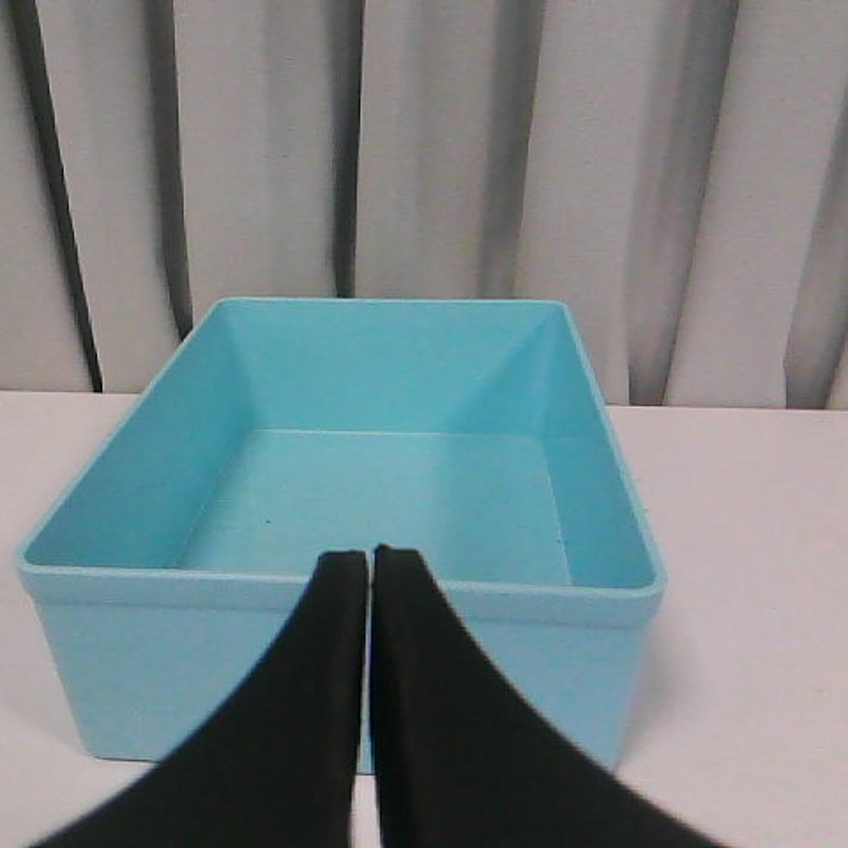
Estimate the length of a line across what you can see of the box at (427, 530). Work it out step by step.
Physical size ~ 24.0 cm
Edge pixels: (41, 526), (647, 533)
Size in pixels = sqrt((647 - 41)**2 + (533 - 526)**2) = 606 px
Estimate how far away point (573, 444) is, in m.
0.507
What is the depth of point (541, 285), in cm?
64.9
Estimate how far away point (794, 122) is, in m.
0.578
